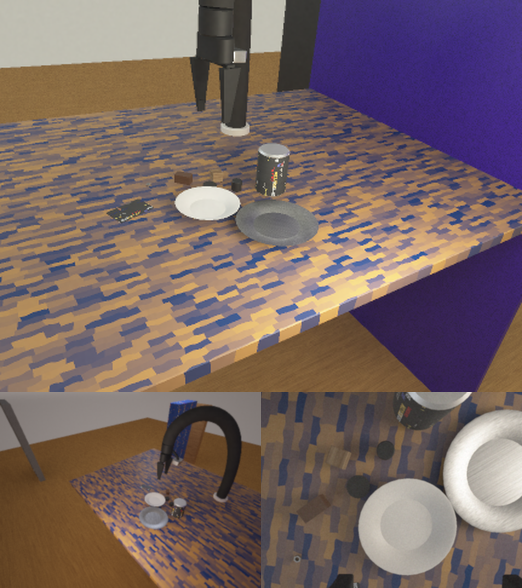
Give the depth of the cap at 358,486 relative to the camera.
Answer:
0.292 meters
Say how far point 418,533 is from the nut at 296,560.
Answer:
0.190 meters
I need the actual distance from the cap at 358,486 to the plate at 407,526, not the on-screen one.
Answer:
0.097 meters
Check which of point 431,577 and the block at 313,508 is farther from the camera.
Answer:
point 431,577
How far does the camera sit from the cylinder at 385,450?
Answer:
0.277 meters
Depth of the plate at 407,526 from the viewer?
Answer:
0.313 meters
